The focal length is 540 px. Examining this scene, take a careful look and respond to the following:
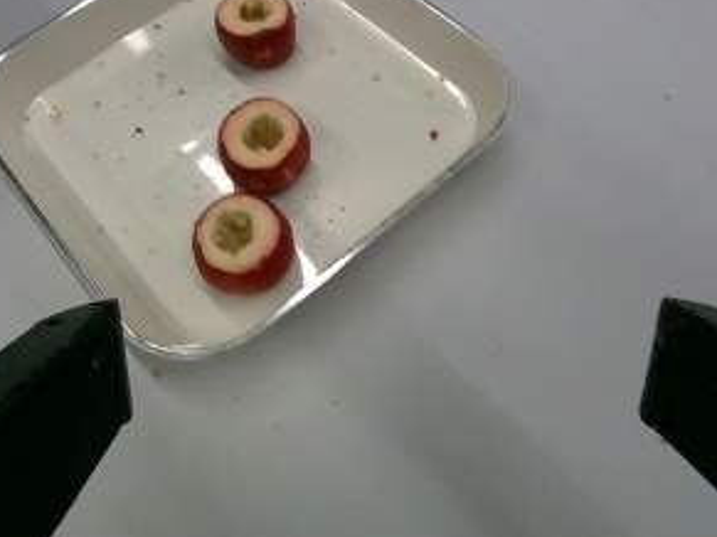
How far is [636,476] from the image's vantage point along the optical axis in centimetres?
14.8

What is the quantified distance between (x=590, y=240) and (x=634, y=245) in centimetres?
1.4

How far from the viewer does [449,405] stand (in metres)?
0.157

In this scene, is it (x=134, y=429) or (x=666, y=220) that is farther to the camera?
(x=666, y=220)

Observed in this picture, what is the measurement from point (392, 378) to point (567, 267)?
0.218 ft

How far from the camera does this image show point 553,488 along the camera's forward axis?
147 mm

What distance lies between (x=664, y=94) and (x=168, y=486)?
21.2 cm

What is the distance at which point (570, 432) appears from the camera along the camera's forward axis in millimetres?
153

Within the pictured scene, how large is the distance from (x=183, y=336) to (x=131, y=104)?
97 millimetres

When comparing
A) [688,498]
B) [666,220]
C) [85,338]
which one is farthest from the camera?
[666,220]

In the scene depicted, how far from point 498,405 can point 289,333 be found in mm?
66

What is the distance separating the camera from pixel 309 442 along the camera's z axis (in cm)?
15.3

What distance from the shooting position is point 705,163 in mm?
187

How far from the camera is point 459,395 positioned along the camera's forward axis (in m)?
0.158

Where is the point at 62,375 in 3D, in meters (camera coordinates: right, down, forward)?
(-0.040, 0.015, 0.070)

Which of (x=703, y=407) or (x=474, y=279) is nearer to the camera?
(x=703, y=407)

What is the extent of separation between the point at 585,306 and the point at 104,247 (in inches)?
6.18

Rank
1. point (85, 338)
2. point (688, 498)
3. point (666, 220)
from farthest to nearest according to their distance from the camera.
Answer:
point (666, 220) → point (688, 498) → point (85, 338)

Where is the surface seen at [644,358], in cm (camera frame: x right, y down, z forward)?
(8.4, 2.7, 16.1)

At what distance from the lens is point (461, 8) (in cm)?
21.8

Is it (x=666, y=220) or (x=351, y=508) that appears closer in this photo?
(x=351, y=508)

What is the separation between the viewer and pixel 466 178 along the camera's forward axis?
0.614 feet

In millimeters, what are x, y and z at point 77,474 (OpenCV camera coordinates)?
(-40, 29, 73)
